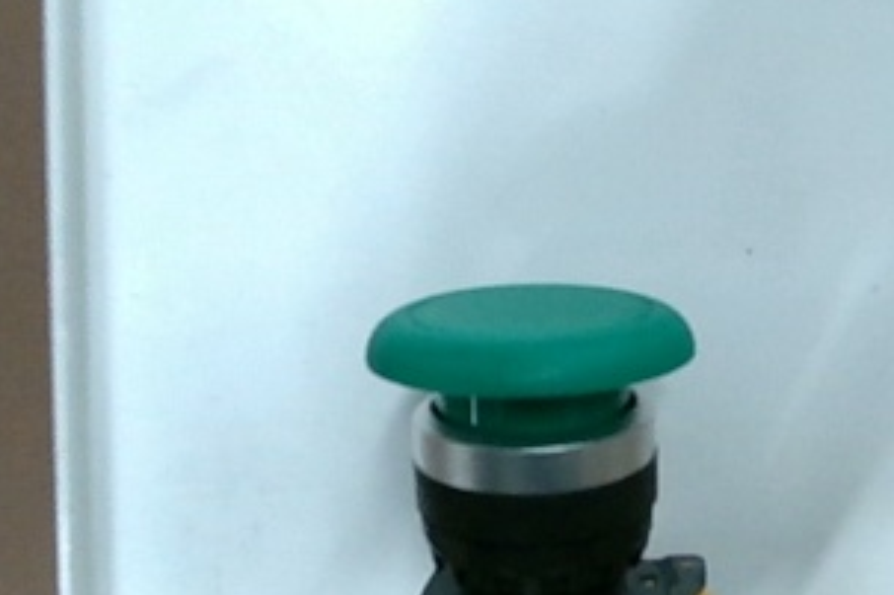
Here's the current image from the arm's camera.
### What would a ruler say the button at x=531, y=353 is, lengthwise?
Maybe 40 mm.

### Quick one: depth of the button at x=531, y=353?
Roughly 140 mm from the viewpoint.

